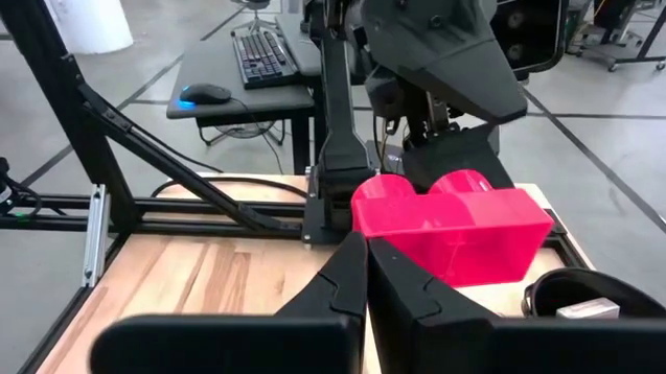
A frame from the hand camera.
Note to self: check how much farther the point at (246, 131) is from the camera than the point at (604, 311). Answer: 2.151 m
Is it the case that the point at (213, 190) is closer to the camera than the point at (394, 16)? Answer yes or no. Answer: no
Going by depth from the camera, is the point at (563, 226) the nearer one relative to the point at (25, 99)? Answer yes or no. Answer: yes
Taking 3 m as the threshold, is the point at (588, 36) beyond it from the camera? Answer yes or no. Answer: yes
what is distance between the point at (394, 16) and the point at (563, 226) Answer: 0.585 m
